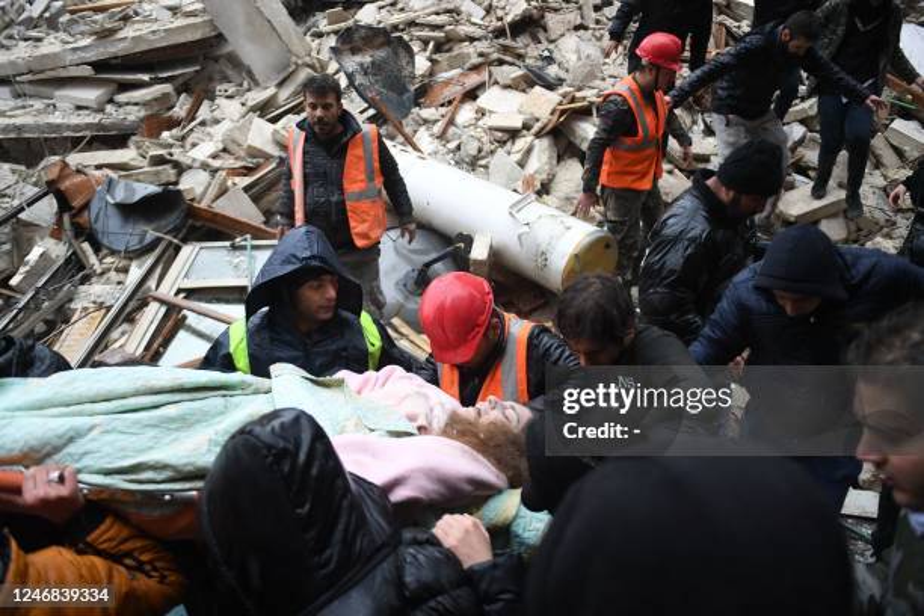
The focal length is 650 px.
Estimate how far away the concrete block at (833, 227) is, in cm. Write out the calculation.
Edge pixels: (820, 229), (847, 219)
True size ≈ 25.7 cm
Size in the image = sqrt((847 - 820)^2 + (229 - 219)^2) = 29 px
Distance from the camera = focal length * true size / size in the image = 650 * 25.7 / 29 = 576.0 cm
